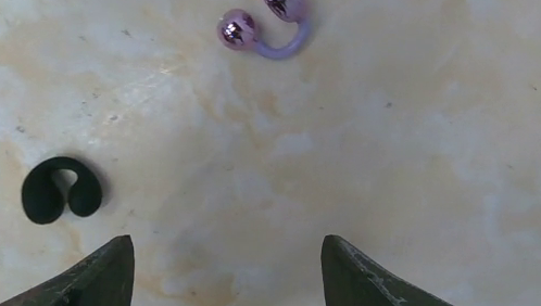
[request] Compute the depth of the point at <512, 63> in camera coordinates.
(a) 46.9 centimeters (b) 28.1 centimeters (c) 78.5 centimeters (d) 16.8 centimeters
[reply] (d)
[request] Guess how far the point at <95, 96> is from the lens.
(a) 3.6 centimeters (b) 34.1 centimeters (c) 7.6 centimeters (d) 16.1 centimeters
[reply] (d)
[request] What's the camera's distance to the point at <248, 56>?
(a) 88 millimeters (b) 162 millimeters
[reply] (b)
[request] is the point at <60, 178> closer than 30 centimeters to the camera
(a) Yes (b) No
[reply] (a)
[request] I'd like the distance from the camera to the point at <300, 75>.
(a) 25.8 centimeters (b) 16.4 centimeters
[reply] (b)
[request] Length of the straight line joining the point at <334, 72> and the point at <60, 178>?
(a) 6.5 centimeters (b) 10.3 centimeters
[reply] (b)
